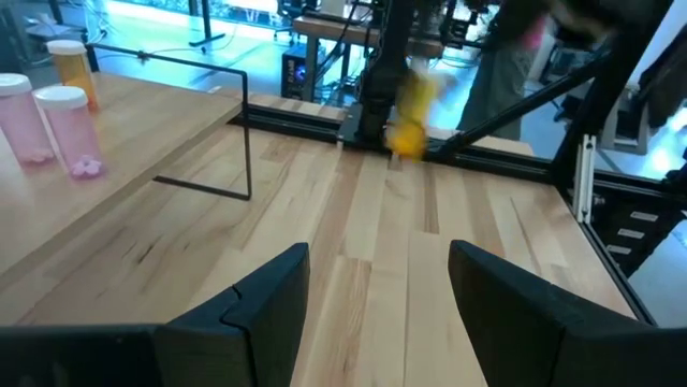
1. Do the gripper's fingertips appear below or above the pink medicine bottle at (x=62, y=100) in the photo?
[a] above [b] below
[b] below
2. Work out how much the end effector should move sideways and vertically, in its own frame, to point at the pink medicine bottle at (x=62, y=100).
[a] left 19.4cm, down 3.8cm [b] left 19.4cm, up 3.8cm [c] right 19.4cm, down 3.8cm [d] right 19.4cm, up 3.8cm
[b] left 19.4cm, up 3.8cm
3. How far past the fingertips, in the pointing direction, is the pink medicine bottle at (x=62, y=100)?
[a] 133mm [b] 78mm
[a] 133mm
